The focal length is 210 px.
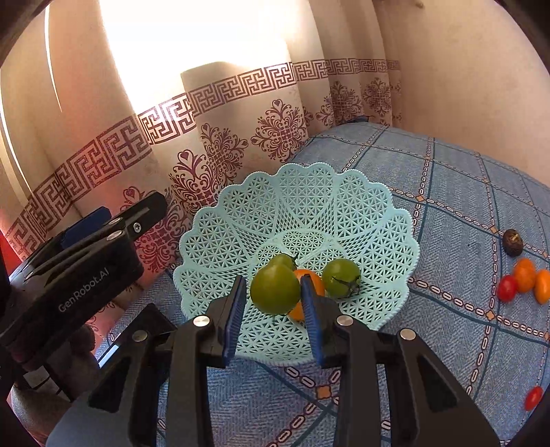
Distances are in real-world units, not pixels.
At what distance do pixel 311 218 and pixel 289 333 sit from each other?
14.0 centimetres

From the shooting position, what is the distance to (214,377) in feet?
0.476

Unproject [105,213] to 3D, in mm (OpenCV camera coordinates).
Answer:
(-155, -12, 151)

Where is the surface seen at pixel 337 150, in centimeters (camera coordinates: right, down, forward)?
(12.1, -14.2, 36.6)

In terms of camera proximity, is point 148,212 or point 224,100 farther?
point 224,100

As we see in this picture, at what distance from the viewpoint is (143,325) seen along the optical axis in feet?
0.607

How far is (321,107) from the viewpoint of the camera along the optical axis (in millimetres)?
444

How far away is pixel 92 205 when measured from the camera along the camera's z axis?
7.10 inches

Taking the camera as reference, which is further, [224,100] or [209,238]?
[224,100]

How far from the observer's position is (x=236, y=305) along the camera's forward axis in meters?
0.090

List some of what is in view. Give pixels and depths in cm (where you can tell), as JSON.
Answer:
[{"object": "green tomato", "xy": [275, 290], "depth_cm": 10.4}, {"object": "orange fruit", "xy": [316, 279]}, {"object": "dark brown wrinkled fruit", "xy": [513, 242]}, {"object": "basket", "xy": [299, 213], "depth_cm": 25.7}, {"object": "small red tomato", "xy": [507, 288]}, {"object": "cream curtain", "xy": [240, 113], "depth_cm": 36.9}]

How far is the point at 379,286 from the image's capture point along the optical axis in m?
0.153

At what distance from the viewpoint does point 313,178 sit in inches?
9.77

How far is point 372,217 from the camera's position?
0.664 feet

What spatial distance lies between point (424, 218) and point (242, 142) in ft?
1.183

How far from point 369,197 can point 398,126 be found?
0.981 metres

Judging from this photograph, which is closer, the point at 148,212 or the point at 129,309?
the point at 148,212

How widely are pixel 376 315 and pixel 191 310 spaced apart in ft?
0.446
